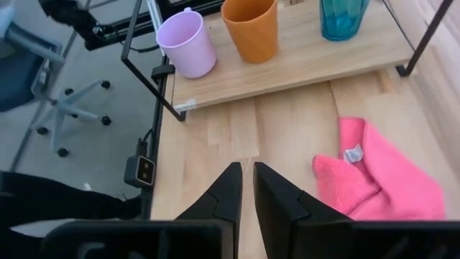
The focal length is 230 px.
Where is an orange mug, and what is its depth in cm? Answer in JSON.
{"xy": [243, 22], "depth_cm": 34.7}
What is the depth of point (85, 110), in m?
1.794
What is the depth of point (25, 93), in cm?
124.6
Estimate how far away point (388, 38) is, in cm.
37.4
